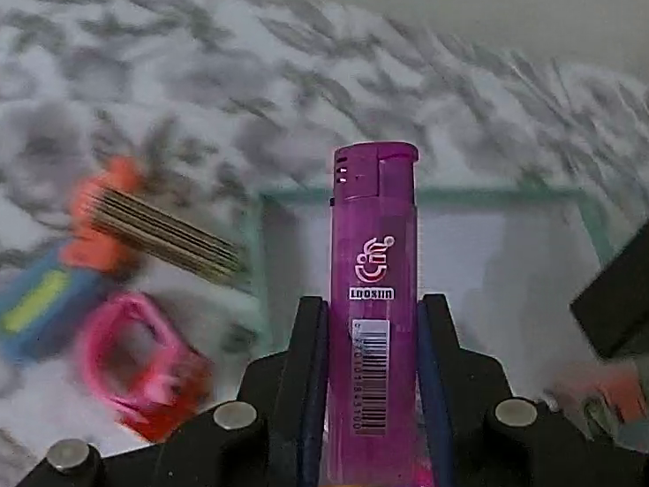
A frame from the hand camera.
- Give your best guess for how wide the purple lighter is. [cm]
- I'd estimate 1.9 centimeters.
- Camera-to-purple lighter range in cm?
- Roughly 10.8 centimeters.
